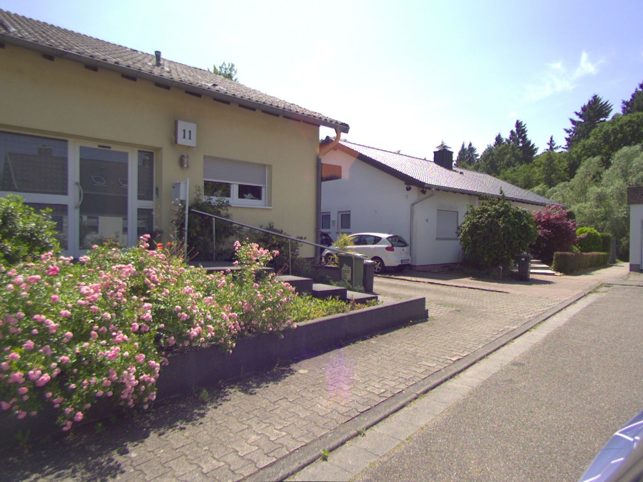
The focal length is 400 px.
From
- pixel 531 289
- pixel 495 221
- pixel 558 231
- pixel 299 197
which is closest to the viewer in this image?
pixel 299 197

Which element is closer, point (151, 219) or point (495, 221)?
point (151, 219)

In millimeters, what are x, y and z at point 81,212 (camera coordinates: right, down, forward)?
(-4199, -479, 6834)

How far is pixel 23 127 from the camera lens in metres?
5.97

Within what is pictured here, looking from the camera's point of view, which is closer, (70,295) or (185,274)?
(70,295)

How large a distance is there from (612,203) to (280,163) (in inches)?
2145

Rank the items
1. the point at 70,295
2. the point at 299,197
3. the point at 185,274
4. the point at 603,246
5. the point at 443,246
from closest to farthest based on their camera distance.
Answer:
the point at 70,295 < the point at 185,274 < the point at 299,197 < the point at 443,246 < the point at 603,246

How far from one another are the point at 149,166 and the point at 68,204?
1597mm

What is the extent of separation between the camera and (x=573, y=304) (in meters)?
9.75

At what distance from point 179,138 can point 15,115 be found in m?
2.54

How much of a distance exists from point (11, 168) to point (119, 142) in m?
1.68

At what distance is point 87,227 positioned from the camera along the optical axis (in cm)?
691

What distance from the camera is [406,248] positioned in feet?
53.1

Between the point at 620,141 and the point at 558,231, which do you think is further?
the point at 620,141

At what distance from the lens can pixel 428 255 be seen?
17.9m

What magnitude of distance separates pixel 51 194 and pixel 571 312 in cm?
1030

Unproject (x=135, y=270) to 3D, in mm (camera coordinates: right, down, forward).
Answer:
(-1784, 269, 3756)

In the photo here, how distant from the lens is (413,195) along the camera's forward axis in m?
17.5

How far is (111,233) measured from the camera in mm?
7250

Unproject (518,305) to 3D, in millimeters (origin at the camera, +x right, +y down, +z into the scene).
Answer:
(4476, 1405, 9257)

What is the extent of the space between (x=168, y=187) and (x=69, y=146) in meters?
1.72

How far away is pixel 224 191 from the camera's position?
7.58 meters

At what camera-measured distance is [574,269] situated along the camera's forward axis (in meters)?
19.2
